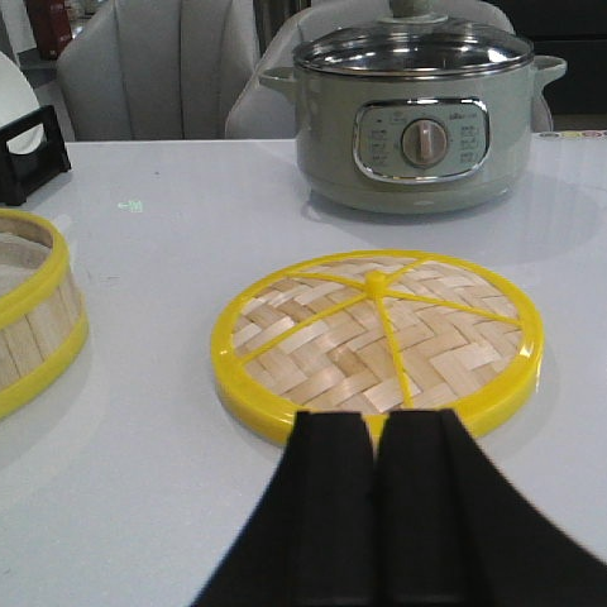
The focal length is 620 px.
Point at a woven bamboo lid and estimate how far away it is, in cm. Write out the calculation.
Pixel: (381, 339)
Opposite edges: (211, 350), (542, 340)
Size in the image = √((542 - 211)² + (350 - 340)²) = 331 px
Real size ≈ 21.2 cm
Distance from the camera = focal length × real size / size in the image = 620 × 21.2 / 331 = 39.7 cm
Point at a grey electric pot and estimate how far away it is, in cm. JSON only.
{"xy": [414, 108], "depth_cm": 53.5}
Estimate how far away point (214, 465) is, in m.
0.341
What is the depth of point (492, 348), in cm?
38.3
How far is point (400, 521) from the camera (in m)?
0.085
